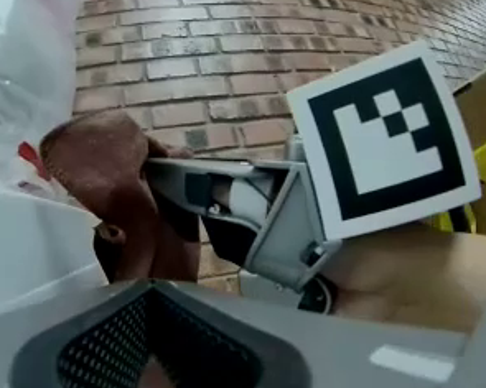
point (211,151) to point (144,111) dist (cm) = 16.6
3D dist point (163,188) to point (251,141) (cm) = 38.9
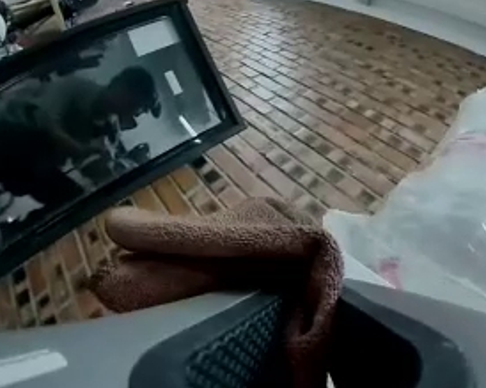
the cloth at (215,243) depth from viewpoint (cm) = 10.7
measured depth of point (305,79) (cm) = 100.0
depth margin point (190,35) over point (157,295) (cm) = 47.5
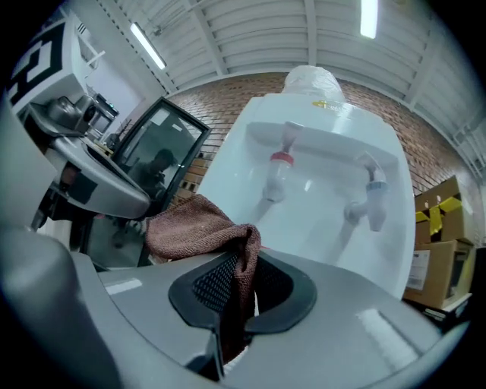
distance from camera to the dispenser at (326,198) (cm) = 12.8
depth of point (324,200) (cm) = 12.8
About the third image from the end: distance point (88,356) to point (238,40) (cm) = 66.8
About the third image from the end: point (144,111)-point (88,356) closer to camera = point (88,356)
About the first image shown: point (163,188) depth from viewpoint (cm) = 16.1
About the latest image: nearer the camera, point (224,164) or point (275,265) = point (275,265)
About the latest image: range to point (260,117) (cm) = 15.7
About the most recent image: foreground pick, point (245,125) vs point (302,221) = point (302,221)
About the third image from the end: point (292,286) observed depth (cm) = 11.9
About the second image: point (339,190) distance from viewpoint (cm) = 65.5
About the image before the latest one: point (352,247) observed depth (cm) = 21.3
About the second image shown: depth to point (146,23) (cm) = 55.6
